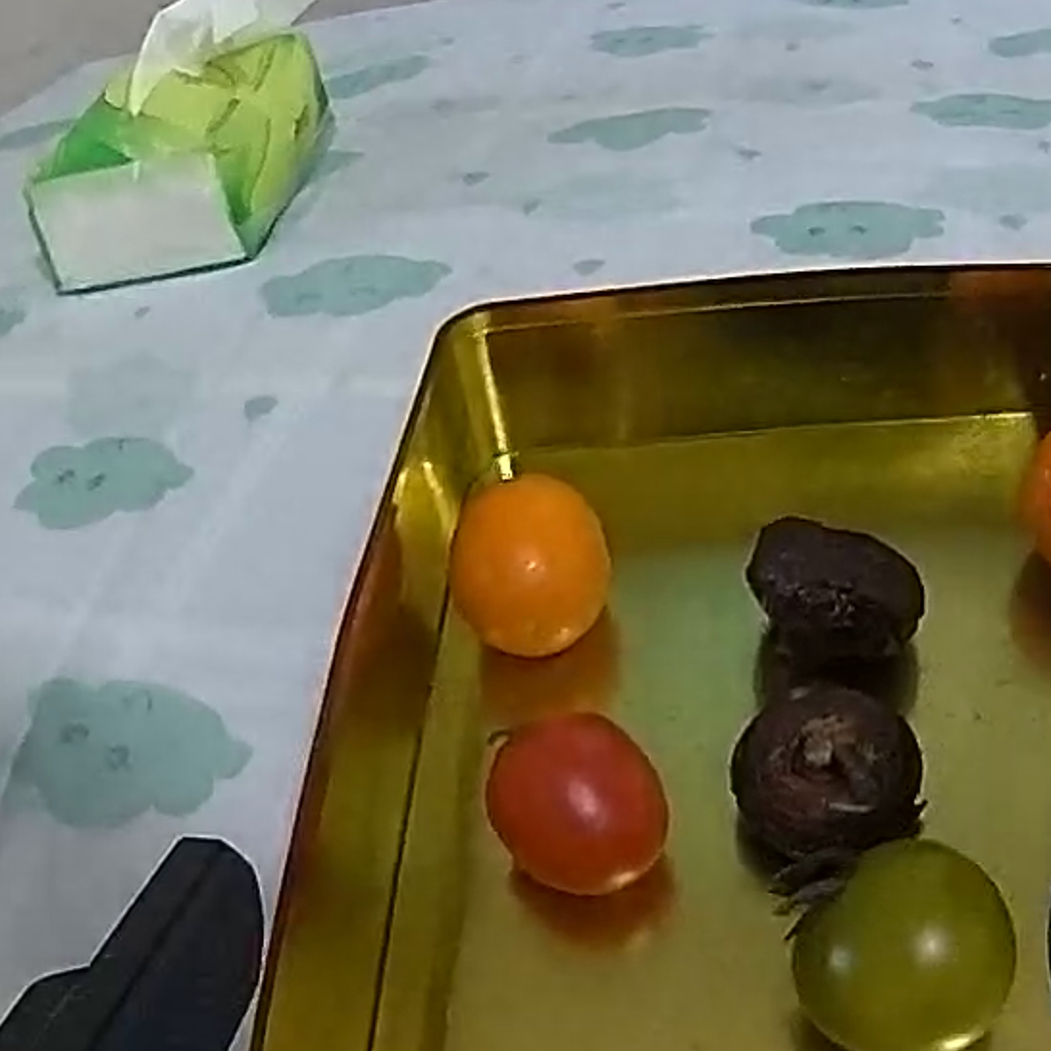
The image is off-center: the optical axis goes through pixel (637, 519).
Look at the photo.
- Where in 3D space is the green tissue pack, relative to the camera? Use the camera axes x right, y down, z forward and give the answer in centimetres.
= (-17.3, -15.2, 41.5)
